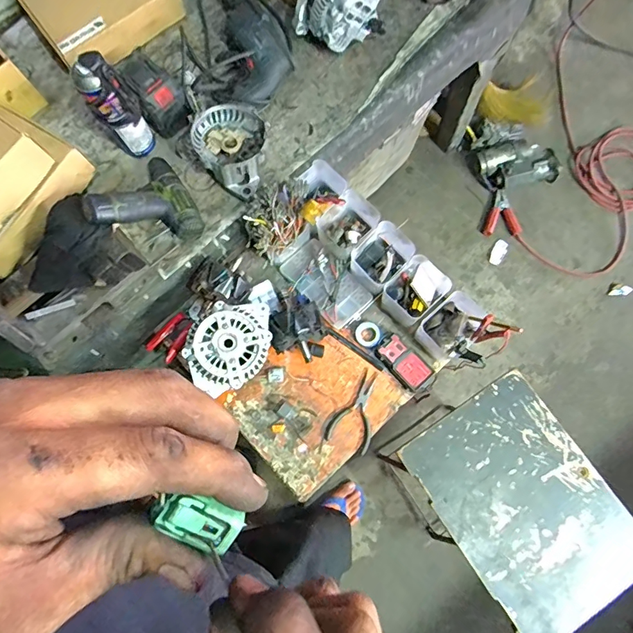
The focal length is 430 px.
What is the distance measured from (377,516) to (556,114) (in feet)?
4.717

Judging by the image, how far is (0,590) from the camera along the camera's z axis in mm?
129

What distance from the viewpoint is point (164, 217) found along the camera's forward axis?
78.6 cm

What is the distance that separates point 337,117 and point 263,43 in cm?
19.9

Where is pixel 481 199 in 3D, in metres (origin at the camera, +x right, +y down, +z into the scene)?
(0.558, -0.396, 1.464)

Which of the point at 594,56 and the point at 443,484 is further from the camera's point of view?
the point at 594,56

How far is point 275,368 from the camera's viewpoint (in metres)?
0.842

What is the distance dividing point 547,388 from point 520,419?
657mm

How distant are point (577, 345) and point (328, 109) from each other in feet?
3.543

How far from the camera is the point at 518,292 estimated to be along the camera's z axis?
141.4 centimetres

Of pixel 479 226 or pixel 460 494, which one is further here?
pixel 479 226

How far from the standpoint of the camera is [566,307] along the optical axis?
1409 millimetres

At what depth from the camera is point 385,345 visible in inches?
32.68

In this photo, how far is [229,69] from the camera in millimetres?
892

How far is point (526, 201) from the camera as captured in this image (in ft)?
4.718

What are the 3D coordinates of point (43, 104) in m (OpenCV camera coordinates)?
(-0.582, -0.451, 0.924)

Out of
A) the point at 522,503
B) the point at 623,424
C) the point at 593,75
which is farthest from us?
the point at 593,75

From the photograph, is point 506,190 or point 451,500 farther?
point 506,190

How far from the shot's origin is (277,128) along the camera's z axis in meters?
0.888

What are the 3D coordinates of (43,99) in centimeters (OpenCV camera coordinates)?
(-57.7, -45.9, 91.8)

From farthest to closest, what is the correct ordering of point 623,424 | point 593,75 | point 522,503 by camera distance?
point 593,75 > point 623,424 > point 522,503

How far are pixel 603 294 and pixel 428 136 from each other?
0.778 m

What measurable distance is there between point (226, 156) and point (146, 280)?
28.5cm
